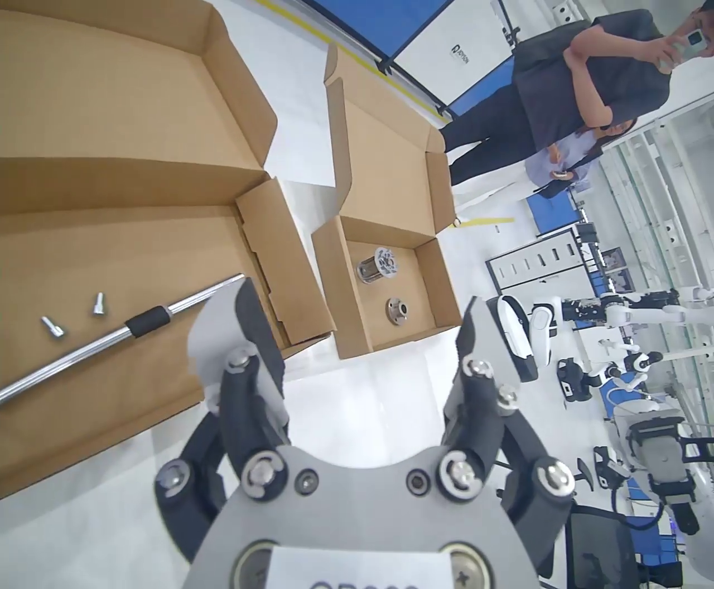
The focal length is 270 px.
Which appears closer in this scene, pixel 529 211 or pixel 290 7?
pixel 290 7

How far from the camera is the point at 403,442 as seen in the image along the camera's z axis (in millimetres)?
465

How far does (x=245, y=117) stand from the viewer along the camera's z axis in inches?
13.43

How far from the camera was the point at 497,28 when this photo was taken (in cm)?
220.1

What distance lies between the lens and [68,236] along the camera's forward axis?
232 mm

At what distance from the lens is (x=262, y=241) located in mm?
341

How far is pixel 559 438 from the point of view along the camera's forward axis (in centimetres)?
306.7

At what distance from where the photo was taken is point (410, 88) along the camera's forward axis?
9.123 ft

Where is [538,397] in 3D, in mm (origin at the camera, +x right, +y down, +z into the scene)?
(2162, 1215, 3103)

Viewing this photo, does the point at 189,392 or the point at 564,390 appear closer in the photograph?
the point at 189,392

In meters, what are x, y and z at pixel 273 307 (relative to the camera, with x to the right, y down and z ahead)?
(-0.110, 0.014, 0.350)

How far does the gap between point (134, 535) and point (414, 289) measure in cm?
58.3

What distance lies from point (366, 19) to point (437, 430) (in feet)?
8.660

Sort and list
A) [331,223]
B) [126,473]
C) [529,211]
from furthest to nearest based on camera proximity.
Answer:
1. [529,211]
2. [331,223]
3. [126,473]

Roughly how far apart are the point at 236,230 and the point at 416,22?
2.690 metres

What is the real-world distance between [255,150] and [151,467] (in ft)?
1.208

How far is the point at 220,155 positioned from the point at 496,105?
162.7 cm

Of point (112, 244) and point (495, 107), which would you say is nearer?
point (112, 244)

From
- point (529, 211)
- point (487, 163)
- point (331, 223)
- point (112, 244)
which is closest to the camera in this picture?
point (112, 244)

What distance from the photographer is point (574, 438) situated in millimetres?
3312

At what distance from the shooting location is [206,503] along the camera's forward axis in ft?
0.230

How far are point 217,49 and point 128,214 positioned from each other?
9.72 inches

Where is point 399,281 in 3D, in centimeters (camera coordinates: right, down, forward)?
(9.6, -3.4, 60.5)
